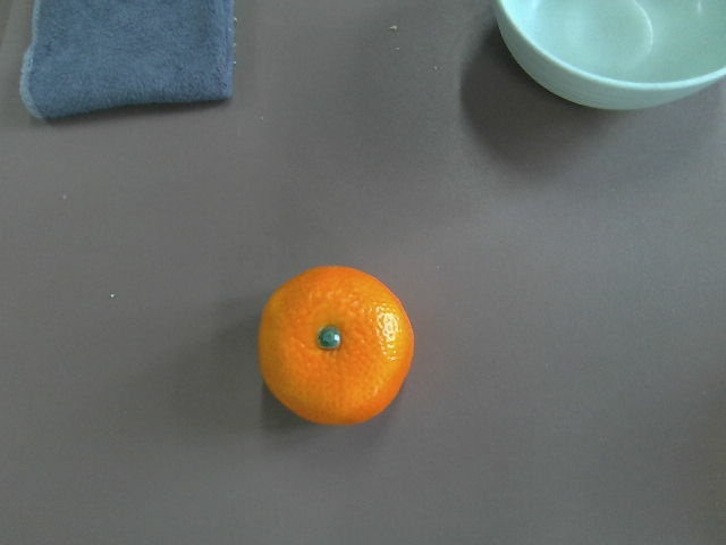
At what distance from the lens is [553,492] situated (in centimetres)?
24.9

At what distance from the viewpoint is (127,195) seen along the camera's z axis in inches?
11.90

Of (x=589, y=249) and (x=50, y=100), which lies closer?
(x=589, y=249)

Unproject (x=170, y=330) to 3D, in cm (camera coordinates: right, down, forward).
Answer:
(-10.5, 3.2, 28.3)

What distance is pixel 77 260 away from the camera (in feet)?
0.97

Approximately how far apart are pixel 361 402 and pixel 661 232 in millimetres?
178

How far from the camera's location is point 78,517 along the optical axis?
0.27 meters

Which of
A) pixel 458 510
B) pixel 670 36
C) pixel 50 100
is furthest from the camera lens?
pixel 50 100

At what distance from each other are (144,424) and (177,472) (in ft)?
0.10

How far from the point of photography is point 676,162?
0.27m

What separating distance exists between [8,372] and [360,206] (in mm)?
214

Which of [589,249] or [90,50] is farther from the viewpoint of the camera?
[90,50]

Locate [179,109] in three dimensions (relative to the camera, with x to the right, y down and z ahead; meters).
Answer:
(-0.109, -0.095, 0.311)

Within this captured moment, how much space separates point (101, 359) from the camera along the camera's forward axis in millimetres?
284

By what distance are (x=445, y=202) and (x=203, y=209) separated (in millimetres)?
135

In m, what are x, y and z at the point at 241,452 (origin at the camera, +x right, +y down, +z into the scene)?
(-0.063, 0.092, 0.266)

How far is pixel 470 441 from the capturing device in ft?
0.84

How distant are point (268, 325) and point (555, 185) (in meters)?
0.17

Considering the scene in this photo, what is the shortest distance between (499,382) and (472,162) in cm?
11.7

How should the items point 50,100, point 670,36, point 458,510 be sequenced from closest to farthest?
1. point 458,510
2. point 670,36
3. point 50,100

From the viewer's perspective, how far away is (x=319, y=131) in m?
0.30

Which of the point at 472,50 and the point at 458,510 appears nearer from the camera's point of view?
the point at 458,510

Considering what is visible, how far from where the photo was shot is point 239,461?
26.5 centimetres
